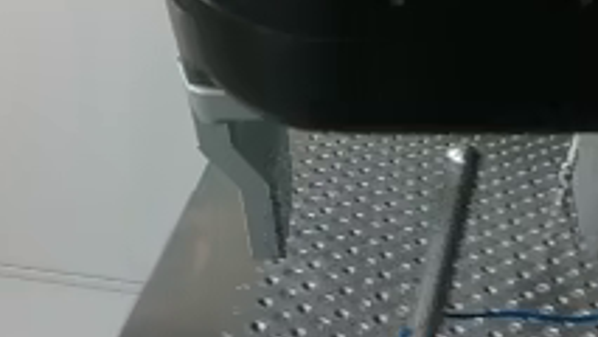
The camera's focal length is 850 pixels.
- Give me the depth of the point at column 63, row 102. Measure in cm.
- 135.7 cm
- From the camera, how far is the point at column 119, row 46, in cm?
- 129.6 cm
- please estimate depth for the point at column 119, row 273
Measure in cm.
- 151.0 cm
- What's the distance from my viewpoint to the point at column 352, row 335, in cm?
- 42.2 cm
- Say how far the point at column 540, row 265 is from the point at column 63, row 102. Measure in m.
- 1.011 m
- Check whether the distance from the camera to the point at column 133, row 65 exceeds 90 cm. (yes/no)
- yes
